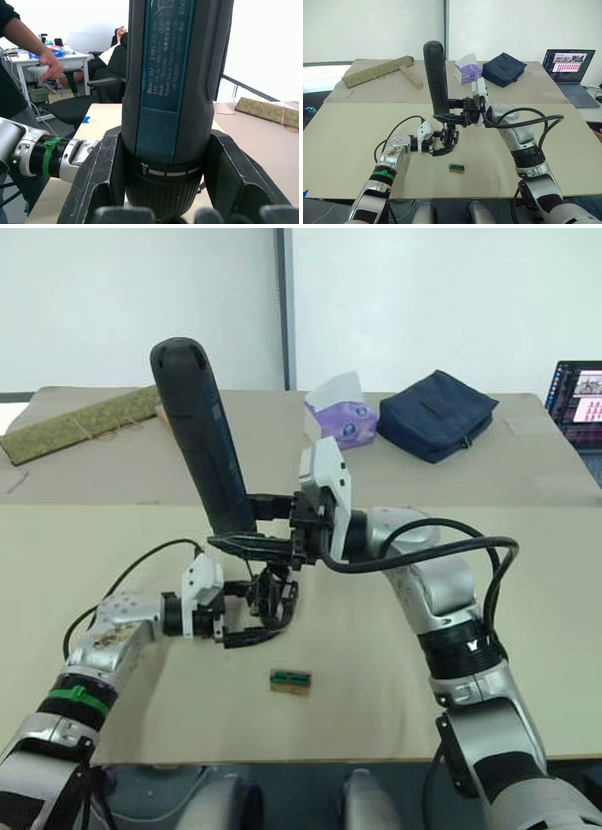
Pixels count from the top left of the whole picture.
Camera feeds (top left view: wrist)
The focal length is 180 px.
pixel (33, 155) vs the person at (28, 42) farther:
the person at (28, 42)
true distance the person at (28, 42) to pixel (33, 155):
0.569 m
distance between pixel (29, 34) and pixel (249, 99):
0.793 m
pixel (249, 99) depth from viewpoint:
0.610 m
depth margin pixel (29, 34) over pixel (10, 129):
0.388 m
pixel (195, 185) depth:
0.078 m
